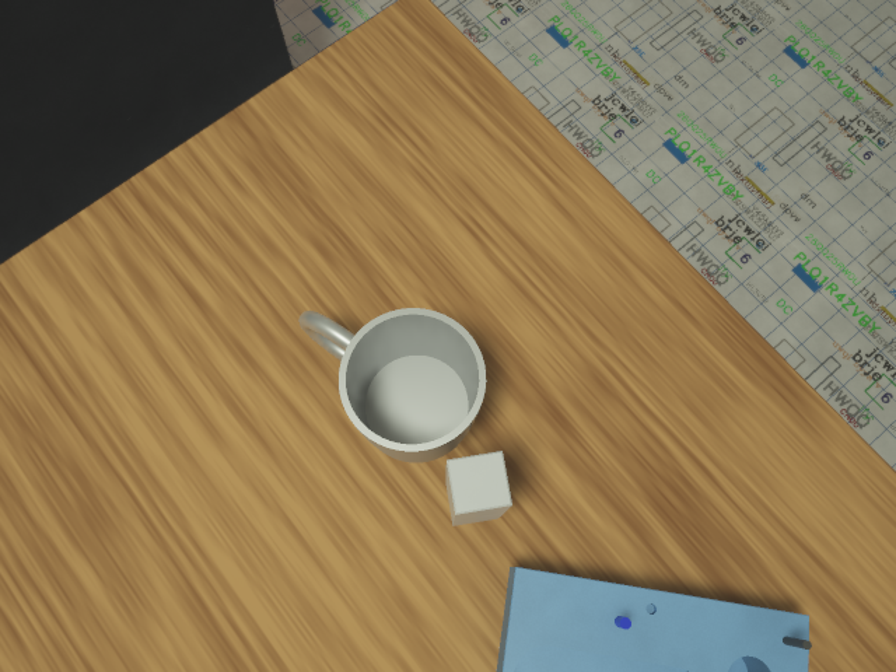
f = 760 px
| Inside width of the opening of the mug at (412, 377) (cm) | 6.7 |
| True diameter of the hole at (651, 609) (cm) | 0.5 |
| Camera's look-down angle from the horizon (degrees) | 73 |
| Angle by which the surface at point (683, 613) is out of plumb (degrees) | 90 |
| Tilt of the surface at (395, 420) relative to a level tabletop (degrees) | 0 |
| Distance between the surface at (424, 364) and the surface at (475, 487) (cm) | 12.5 |
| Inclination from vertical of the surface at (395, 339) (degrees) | 3 |
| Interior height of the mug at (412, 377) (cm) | 6.6 |
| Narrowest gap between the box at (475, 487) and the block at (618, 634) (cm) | 2.7 |
